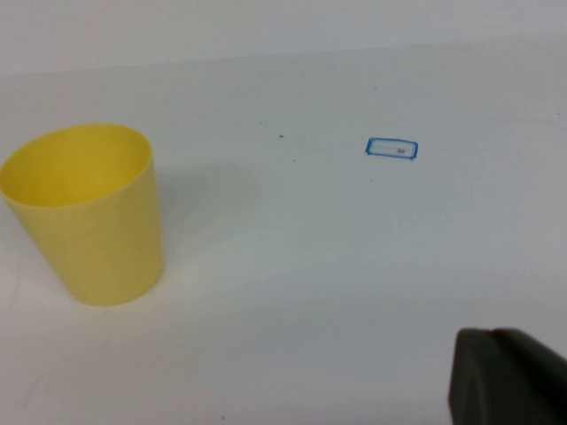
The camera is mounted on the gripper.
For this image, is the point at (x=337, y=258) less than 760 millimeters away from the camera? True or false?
True

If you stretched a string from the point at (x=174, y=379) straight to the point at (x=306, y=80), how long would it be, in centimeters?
They're about 33 centimeters apart.

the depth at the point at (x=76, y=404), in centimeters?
28 centimeters or so.

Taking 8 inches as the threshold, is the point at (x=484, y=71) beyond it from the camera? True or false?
True

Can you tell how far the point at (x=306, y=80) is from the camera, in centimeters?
Roughly 52 centimeters from the viewpoint.

